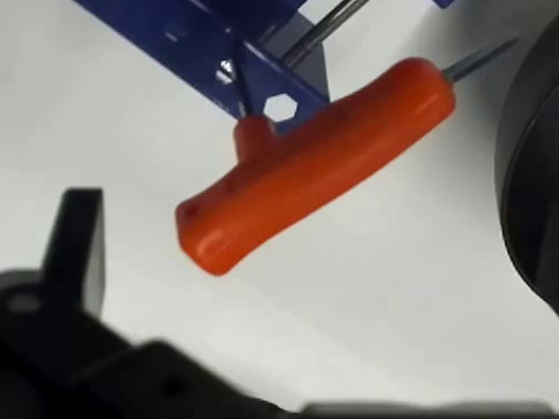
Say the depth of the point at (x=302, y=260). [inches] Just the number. 16.1
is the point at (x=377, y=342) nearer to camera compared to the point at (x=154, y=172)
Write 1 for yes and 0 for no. 0
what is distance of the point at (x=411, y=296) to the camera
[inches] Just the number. 16.7
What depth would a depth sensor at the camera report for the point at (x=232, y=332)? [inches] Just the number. 17.2
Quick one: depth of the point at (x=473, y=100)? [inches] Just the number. 13.9
